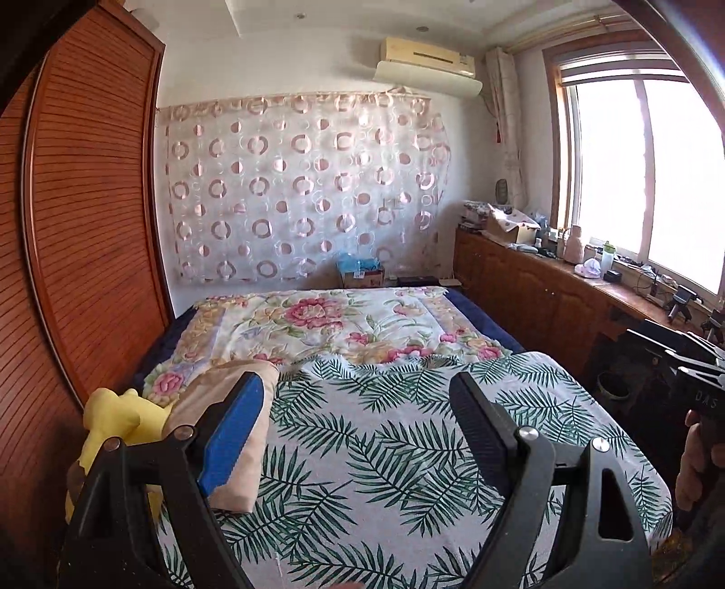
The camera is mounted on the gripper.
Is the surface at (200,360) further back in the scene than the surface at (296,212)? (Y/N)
N.
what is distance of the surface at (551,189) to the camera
Measured from the camera, the surface at (551,189) is 1.46 m away.
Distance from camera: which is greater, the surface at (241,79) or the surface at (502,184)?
Comparing the surface at (502,184) and the surface at (241,79), the more distant object is the surface at (502,184).
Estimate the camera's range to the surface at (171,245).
The distance between the lens and the surface at (171,245) is 1.75 m.
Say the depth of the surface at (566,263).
The camera depth at the surface at (566,263) is 1.27 m.
